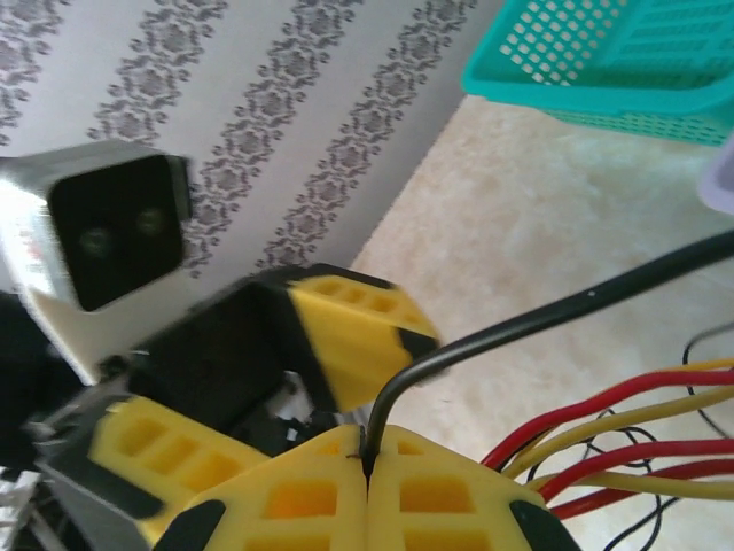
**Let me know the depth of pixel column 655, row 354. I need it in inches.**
11.1 in

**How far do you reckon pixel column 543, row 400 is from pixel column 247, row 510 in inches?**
12.2 in

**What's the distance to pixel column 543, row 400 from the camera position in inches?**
13.0 in

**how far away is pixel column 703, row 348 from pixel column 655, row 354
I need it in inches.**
1.0 in

